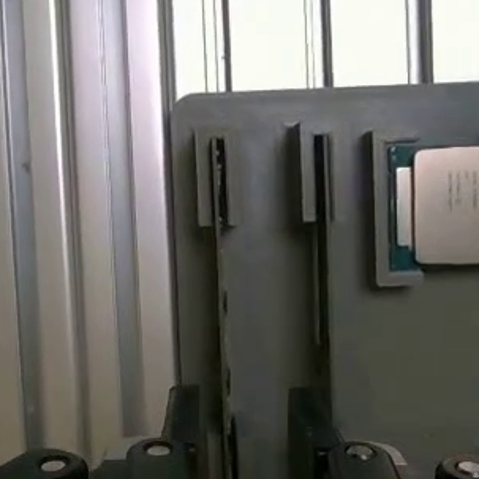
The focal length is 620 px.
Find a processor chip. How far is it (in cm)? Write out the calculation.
Position in the image: (465, 209)
Edge pixels: (464, 147), (467, 262)
Apparent size = sqrt((467 - 464)^2 + (262 - 147)^2) = 115 px
True size ≈ 4.2 cm
Depth = focal length * true size / apparent size = 620 * 4.2 / 115 = 22.6 cm
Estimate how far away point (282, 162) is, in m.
0.237
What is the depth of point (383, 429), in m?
0.241
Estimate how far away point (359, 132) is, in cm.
23.6
